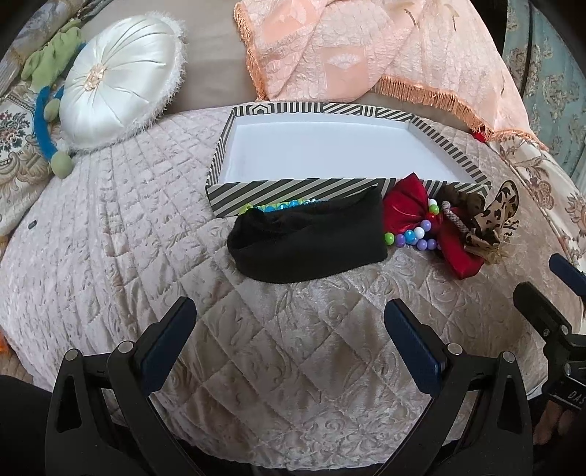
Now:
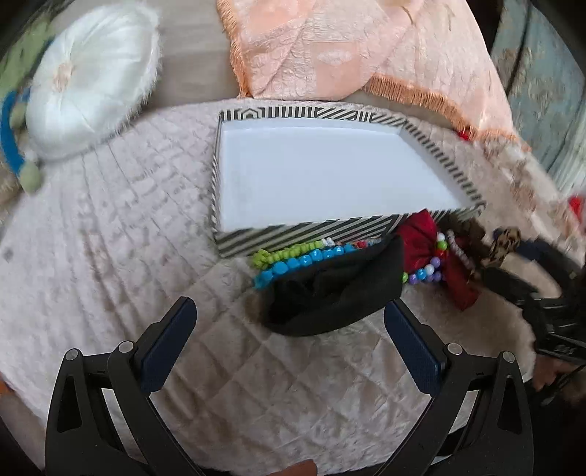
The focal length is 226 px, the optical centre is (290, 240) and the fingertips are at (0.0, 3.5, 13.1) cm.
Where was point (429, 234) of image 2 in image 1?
[419, 199]
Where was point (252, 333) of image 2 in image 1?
[226, 276]
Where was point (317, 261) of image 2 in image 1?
[292, 206]
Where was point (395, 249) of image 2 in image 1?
[371, 203]
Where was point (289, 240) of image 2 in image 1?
[275, 198]
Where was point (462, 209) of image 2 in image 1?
[460, 183]
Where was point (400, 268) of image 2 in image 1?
[380, 224]
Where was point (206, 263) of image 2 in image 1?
[200, 220]
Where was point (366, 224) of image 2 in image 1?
[350, 186]
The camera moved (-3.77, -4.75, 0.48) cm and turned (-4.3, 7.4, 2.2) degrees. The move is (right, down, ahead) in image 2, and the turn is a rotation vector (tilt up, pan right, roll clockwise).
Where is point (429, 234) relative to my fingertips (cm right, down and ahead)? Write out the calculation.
Same point in image 1: (419, 199)
Lens distortion: too large to triangulate
Estimated depth ≈ 17.3 cm
Right of the camera ≈ 12.3 cm
Down from the camera ≈ -0.5 cm
From the fingertips = (right, down, depth) - fingertips = (12.3, -0.5, 17.3) - (0.0, 3.5, 13.1) = (12.3, -4.0, 4.2) cm
Is that point where the fingertips would close? no
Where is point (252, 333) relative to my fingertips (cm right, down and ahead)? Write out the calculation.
Same point in image 1: (226, 276)
Lens distortion: small
Corrected for the turn = (226, 276) rotated by (4.3, -7.4, -2.2) degrees = (195, 263)
Parallax in y = 263 - 333 = -70 px
Pixels from centre = 263 - 240 = 23 px
Depth = (focal length × move down - pixels from centre × move ahead) / parallax = (226 × (-4.75) - 23 × 0.48) / (-70) = (-1073.5 - 11.04) / (-70) = -1084.54 / (-70) = 15.5 cm
Right of the camera ≈ -2.8 cm
Down from the camera ≈ 6.8 cm
From the fingertips = (right, down, depth) - fingertips = (-2.8, 6.8, 15.5) - (0.0, 3.5, 13.1) = (-2.8, 3.3, 2.4) cm
Is that point where the fingertips would close? no
